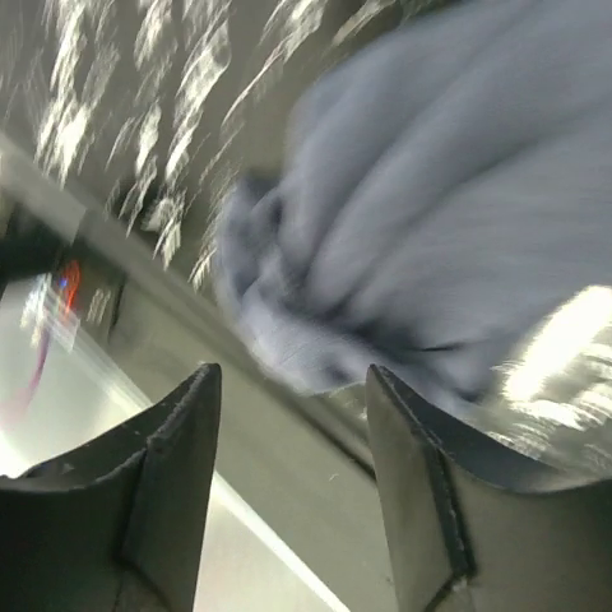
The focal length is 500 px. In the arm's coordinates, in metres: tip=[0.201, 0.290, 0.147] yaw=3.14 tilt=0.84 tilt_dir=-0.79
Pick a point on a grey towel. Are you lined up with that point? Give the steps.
Grey towel: at (485, 230)
Going straight down, the gripper lands at: (464, 281)
Offset right in the image ≈ 0.008 m
Offset up in the image ≈ 0.027 m
Image right, in the arm's axes = (cos(yaw), sin(yaw)) = (cos(3.14), sin(3.14)) = (-1.000, 0.002)
Image up, in the arm's axes = (-sin(yaw), cos(yaw)) = (-0.002, -1.000)
Move = offset right × image right + offset up × image up = 0.008 × (-1.000, 0.002) + 0.027 × (-0.002, -1.000) = (-0.008, -0.027) m
Target = tip + move = (0.201, 0.290) + (-0.008, -0.027) = (0.193, 0.263) m
Length of the move = √((-0.008)² + (-0.027)²) = 0.028 m
Lined up (within 0.02 m)? 0.028 ≥ 0.02, so no
